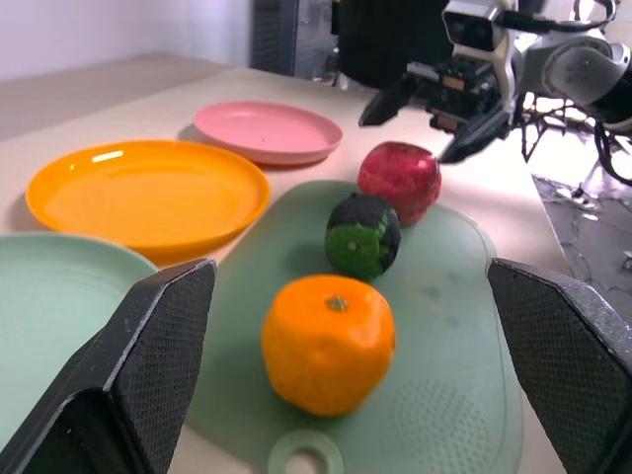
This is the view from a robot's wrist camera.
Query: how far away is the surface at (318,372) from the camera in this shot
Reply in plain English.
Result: Its depth is about 6.7 inches.
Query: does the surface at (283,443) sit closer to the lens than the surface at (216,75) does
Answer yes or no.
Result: Yes.
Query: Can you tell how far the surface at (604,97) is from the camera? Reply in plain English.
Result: The surface at (604,97) sits about 14.3 inches away.
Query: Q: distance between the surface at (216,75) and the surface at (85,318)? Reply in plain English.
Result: Somewhere around 26.9 inches.
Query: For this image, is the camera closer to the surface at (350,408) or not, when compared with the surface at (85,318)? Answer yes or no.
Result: Yes.
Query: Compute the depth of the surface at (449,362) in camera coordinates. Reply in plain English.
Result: About 9.4 inches.
